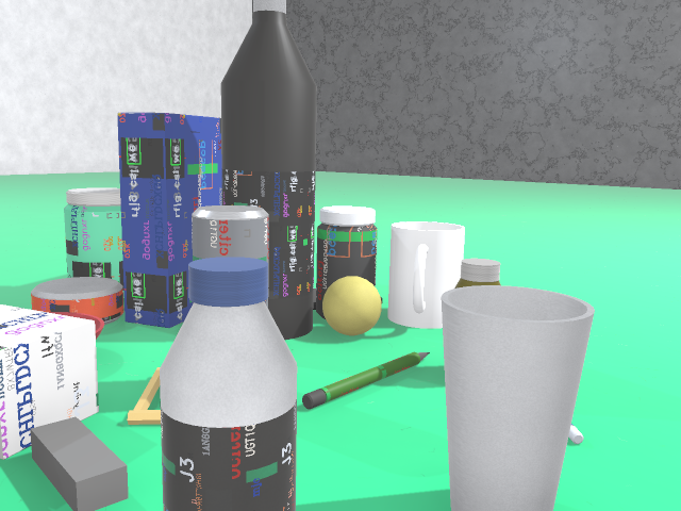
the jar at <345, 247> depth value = 61.9 cm
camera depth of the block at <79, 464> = 31.3 cm
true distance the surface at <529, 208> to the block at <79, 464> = 180.2 cm
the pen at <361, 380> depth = 46.1 cm
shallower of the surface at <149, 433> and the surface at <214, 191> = the surface at <149, 433>
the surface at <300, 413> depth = 42.1 cm
